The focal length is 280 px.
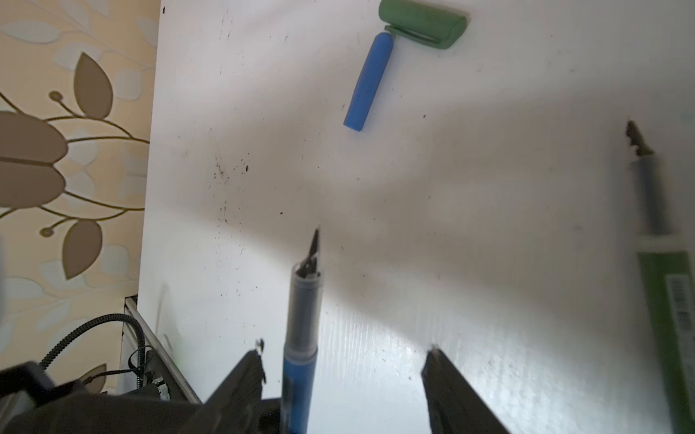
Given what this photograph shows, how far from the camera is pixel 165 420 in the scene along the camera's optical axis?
97 millimetres

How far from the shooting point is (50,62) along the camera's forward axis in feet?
1.56

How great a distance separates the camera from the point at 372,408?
0.596 feet

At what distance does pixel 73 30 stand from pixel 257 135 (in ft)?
1.72

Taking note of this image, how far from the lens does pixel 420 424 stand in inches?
3.30

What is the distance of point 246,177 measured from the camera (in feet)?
0.96

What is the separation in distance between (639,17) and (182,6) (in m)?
0.57

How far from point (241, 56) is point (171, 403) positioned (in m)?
0.32

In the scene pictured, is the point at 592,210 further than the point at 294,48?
No

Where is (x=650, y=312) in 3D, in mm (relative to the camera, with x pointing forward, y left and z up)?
(99, -106, -31)

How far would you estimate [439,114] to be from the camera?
15.6cm

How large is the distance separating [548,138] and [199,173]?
388mm

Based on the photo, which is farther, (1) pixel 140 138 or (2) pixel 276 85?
(1) pixel 140 138

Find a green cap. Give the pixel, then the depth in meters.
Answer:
(421, 21), 0.152 meters

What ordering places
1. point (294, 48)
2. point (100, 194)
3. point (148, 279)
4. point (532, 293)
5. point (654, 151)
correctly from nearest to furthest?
point (654, 151) < point (532, 293) < point (294, 48) < point (148, 279) < point (100, 194)

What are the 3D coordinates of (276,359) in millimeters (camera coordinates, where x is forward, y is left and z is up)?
(250, 63, -120)

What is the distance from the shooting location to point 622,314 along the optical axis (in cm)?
10.8

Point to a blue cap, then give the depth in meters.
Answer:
[368,81], 0.178 meters

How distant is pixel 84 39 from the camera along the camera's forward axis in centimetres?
50.5
